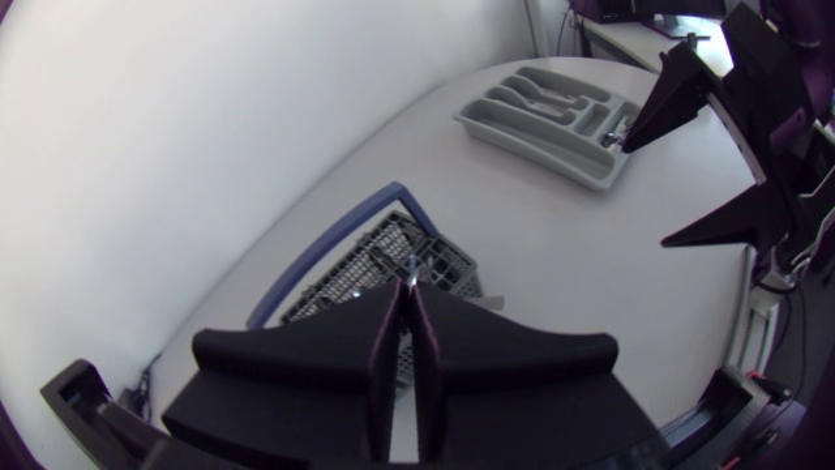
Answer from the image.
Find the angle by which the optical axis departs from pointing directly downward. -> 42°
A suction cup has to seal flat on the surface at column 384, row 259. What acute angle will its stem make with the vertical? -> 1°
